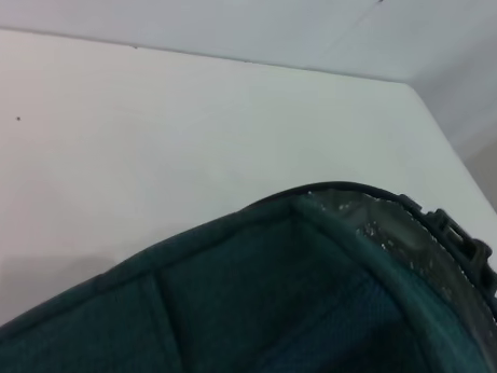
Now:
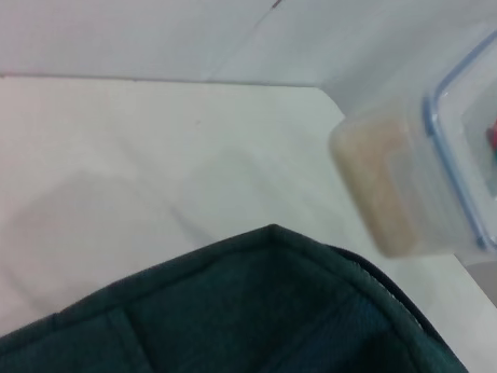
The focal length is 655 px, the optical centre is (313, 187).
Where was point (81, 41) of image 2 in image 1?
[206, 20]
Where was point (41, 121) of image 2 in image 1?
[165, 89]
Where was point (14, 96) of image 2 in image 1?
[144, 65]
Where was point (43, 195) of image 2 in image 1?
[164, 155]
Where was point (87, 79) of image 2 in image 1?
[205, 56]
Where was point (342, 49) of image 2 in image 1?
[435, 48]
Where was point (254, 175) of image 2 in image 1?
[343, 160]
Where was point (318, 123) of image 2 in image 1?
[405, 118]
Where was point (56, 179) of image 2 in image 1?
[175, 142]
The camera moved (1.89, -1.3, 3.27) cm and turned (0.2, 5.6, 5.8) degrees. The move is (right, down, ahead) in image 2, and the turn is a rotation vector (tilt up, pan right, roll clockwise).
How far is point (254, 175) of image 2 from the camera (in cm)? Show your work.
In image 1: (343, 160)
Lens distortion: small
With the camera's turn undone = (343, 160) rotated by (-0.2, -5.6, -5.8) degrees = (276, 163)
Disparity in x = 276 − 254 = 22 px
Pixels from centre = 276 − 313 = -37 px
Depth = (focal length × move right − pixels from centre × move ahead) ÷ disparity = (655 × 1.89 − (-37) × 3.27) ÷ 22 = (1237.95 − (-120.99)) ÷ 22 = 1358.94 ÷ 22 = 61.8 cm
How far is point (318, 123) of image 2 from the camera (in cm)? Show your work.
In image 1: (405, 118)
Lens distortion: small
With the camera's turn undone = (405, 118) rotated by (-0.2, -5.6, -5.8) degrees = (333, 115)
Disparity in x = 333 − 318 = 15 px
Pixels from centre = 333 − 313 = 20 px
Depth = (focal length × move right − pixels from centre × move ahead) ÷ disparity = (655 × 1.89 − 20 × 3.27) ÷ 15 = (1237.95 − 65.4) ÷ 15 = 1172.55 ÷ 15 = 78.2 cm
